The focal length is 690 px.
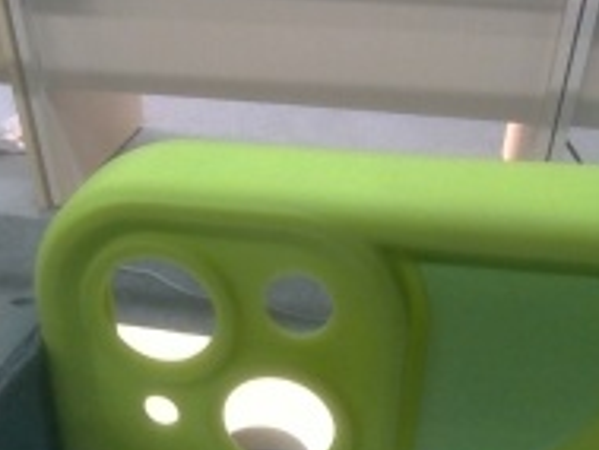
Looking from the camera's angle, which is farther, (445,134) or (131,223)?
(445,134)

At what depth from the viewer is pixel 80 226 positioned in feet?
0.243

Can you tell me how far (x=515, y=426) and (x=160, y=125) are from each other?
2.200 metres

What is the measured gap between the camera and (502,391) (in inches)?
2.92

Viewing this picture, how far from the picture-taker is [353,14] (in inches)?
56.30

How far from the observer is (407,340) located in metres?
0.073

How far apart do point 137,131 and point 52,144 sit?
48.2 centimetres

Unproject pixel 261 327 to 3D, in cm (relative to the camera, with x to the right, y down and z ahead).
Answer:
(-0.4, 1.1, 7.5)

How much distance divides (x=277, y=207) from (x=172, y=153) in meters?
0.016

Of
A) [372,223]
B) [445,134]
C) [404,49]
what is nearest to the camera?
[372,223]

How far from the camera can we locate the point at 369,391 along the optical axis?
0.074m

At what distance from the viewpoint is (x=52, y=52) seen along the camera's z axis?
1.581m

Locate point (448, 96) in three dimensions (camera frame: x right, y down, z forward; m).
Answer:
(0.315, -0.270, 1.486)

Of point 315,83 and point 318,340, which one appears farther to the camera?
point 315,83

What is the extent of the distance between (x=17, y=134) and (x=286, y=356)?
2.307 meters

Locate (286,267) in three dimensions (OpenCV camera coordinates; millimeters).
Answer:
(-1, 5, 72)

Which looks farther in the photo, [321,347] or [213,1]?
[213,1]

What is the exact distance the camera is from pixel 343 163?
77 millimetres

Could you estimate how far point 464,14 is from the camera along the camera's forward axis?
139.2 cm

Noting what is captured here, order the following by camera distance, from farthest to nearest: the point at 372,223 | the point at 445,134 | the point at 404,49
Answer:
the point at 445,134 → the point at 404,49 → the point at 372,223

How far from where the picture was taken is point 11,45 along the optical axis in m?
1.568

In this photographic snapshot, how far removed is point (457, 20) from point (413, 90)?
0.167 metres

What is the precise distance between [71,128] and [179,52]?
0.406 metres
